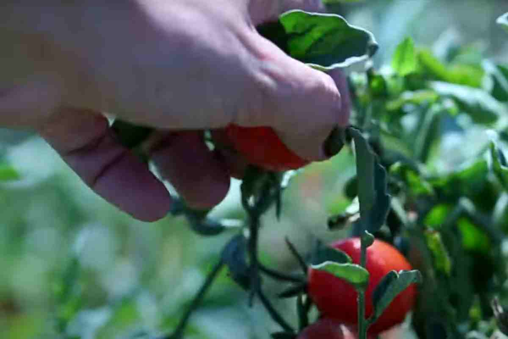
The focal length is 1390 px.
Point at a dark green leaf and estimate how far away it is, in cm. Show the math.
Position in the image: (370, 185)
Endpoints: (357, 129), (377, 230)
Size in pixels = sqrt((377 - 357)**2 + (230 - 129)**2) = 103 px
Real size ~ 3.7 cm
Distance from the camera = focal length * real size / size in pixels = 1390 * 3.7 / 103 = 49.9 cm
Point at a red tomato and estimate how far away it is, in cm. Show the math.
Position in the image: (346, 295)
Endpoints: (309, 295), (413, 284)
Size in pixels = sqrt((413 - 309)**2 + (295 - 284)**2) = 105 px
Real size ~ 4.2 cm
Distance from the camera = focal length * real size / size in pixels = 1390 * 4.2 / 105 = 55.6 cm
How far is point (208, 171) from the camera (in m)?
0.557
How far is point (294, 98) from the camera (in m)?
0.477
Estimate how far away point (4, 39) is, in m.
0.436
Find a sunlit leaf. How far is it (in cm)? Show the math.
Position in the image: (321, 39)
Endpoints: (262, 30), (376, 49)
Size in pixels = sqrt((376 - 262)**2 + (49 - 30)**2) = 116 px
Real size ~ 4.3 cm
Distance from the camera = focal length * real size / size in pixels = 1390 * 4.3 / 116 = 51.5 cm
